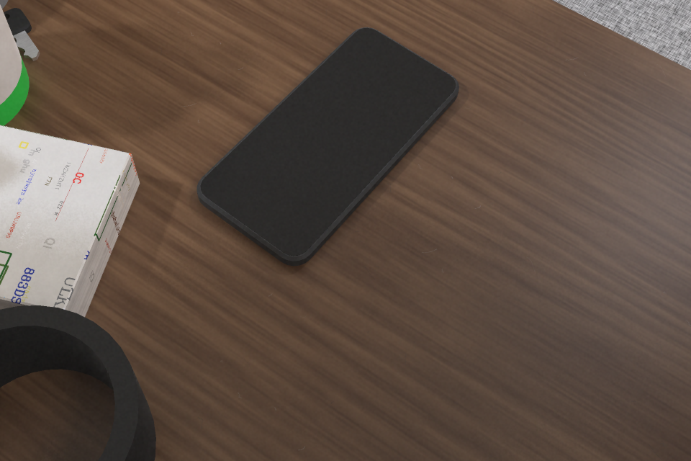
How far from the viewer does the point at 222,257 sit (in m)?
0.444

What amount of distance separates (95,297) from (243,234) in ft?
0.250

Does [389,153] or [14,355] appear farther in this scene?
[389,153]

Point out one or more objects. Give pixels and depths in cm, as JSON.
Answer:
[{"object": "key", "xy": [21, 32], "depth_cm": 50.6}]

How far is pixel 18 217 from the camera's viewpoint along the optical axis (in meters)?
0.419

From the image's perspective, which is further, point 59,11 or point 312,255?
point 59,11

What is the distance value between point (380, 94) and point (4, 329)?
22.5 centimetres

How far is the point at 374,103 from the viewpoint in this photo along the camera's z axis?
1.588 ft

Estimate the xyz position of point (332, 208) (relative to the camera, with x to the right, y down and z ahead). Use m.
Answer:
(-0.007, -0.011, 0.451)

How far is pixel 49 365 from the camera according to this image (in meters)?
0.408

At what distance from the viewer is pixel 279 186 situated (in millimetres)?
456

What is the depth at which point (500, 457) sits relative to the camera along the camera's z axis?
40.0cm

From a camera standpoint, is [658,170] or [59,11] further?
[59,11]

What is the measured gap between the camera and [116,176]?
0.432 meters

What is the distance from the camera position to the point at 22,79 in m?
0.480

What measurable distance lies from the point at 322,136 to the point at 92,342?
0.545 feet

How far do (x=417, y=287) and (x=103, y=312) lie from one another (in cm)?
14.9

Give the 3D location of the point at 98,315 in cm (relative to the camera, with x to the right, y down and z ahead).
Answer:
(-11.5, 4.0, 42.7)
